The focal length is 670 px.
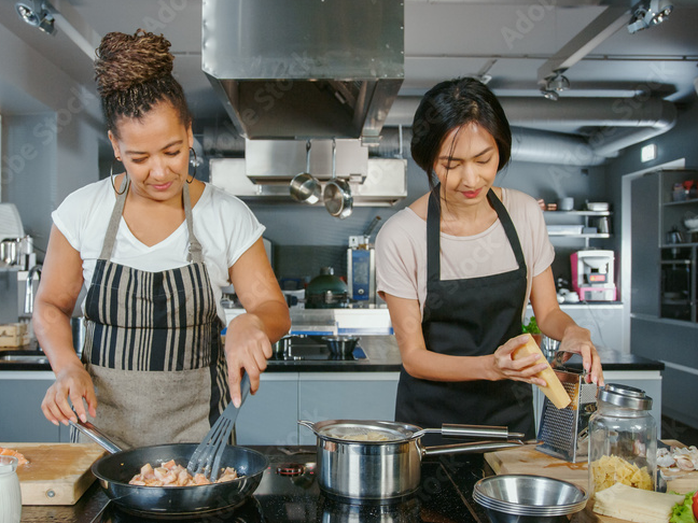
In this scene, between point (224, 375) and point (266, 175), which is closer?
point (224, 375)

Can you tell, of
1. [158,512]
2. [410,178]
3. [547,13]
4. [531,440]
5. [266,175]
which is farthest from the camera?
[410,178]

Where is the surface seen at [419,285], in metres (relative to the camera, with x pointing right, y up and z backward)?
(0.21, -0.07, -2.04)

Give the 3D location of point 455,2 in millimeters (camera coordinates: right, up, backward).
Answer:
(607, 1491, -3933)

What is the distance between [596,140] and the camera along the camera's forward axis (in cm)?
883

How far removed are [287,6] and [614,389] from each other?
6.84 feet

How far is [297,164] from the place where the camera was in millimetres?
6158

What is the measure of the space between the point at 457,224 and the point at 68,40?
14.6ft

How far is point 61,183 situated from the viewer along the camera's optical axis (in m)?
6.18

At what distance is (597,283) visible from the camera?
8840 mm

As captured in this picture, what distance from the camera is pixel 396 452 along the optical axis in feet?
4.10

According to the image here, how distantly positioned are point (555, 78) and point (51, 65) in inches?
171

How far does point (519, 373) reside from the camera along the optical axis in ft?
4.88

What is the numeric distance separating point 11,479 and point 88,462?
362mm

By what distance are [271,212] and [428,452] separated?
7.92 m

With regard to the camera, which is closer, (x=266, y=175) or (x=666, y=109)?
(x=266, y=175)

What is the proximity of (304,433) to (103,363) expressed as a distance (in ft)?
5.60

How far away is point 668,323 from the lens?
7029 mm

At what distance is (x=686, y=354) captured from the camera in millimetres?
6653

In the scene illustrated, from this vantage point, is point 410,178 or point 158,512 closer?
point 158,512

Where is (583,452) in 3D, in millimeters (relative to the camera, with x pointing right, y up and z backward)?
(537, -440, -1566)

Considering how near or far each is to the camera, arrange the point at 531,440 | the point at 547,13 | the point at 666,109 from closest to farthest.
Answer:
1. the point at 531,440
2. the point at 547,13
3. the point at 666,109

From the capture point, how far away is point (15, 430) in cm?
324
